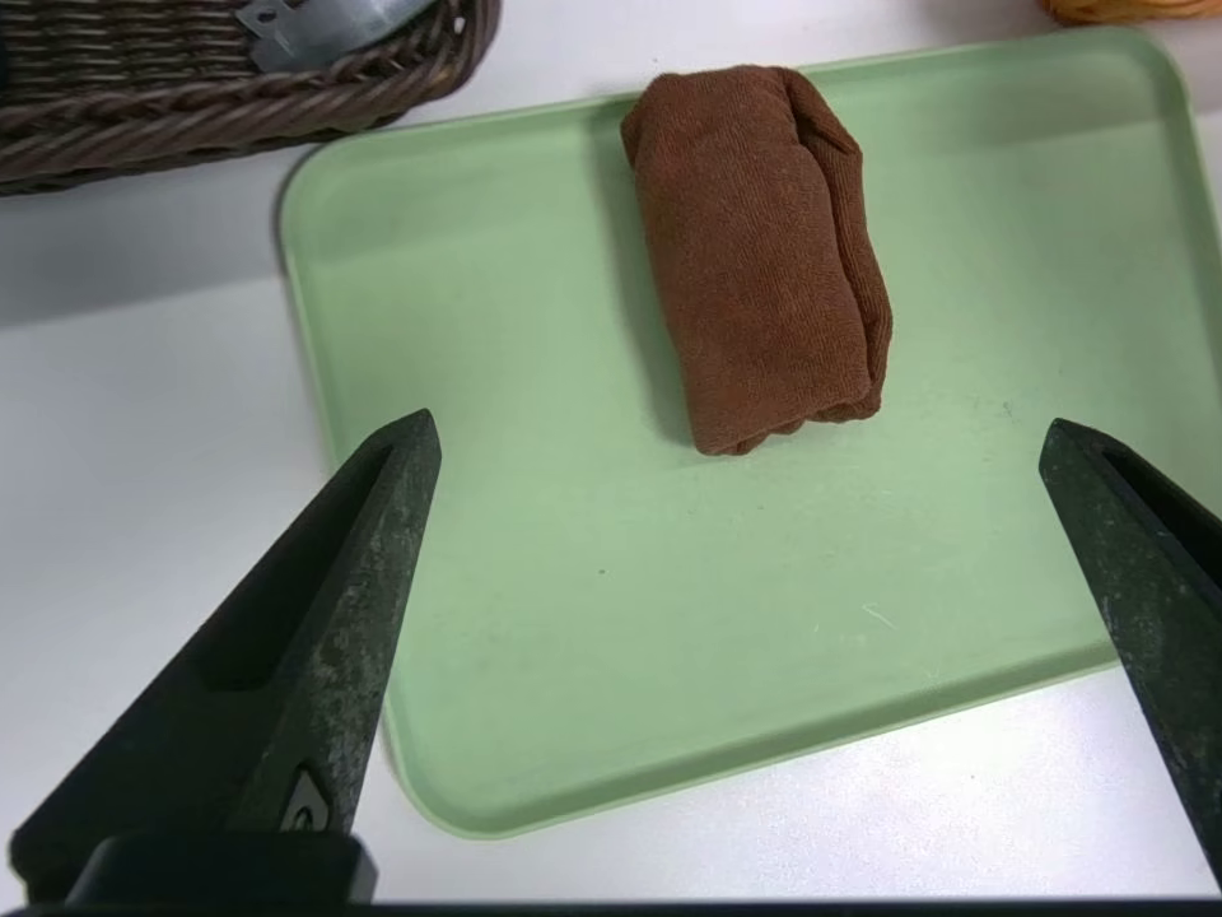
The brown cloth at x=741, y=148: how wide?
=> Approximately 79 mm
From this vantage point, how far off is the dark wicker basket at x=147, y=122?
=> Approximately 223 mm
In the real world, how long is the brown cloth at x=741, y=148?
=> Approximately 126 mm
